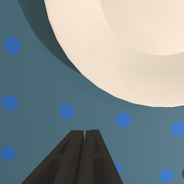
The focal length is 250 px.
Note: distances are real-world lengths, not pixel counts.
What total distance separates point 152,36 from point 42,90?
119mm

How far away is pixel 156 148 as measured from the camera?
265 mm

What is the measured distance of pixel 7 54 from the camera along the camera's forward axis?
25.0cm

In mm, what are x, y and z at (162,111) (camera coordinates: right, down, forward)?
(71, 20, 253)

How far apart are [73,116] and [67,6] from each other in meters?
0.107

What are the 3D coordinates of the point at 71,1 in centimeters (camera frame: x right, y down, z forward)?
(-1.7, -7.6, 21.7)

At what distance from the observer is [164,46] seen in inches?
9.09

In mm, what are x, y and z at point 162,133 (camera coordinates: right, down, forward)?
(74, 43, 260)

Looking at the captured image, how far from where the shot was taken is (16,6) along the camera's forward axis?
236 millimetres

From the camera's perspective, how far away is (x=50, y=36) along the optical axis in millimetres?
241

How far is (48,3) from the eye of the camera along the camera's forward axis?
0.686ft

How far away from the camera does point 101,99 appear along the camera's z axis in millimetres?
255

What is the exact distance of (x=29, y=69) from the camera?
252 millimetres

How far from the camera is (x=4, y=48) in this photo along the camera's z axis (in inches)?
9.77
